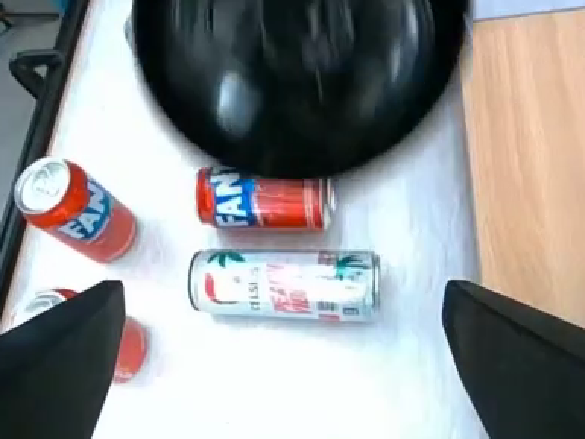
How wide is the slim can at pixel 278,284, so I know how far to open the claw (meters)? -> Roughly 0.053 m
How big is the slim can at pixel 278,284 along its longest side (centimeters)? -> Roughly 15.5 cm
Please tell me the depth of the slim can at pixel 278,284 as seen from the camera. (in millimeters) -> Roughly 397 mm
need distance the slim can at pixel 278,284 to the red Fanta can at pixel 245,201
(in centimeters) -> Roughly 8.0 cm
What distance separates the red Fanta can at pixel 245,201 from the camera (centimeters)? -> Roughly 43.0 cm
